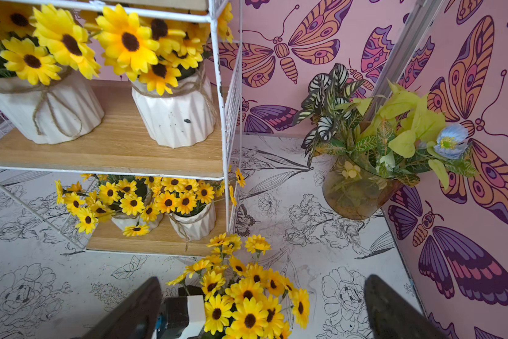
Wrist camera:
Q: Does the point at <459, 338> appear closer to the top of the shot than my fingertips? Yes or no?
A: No.
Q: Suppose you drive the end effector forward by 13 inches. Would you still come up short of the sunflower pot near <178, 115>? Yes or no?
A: No.
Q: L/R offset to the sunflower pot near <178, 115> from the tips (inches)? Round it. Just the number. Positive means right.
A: -4
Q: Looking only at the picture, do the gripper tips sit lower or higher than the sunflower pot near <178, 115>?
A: Lower.
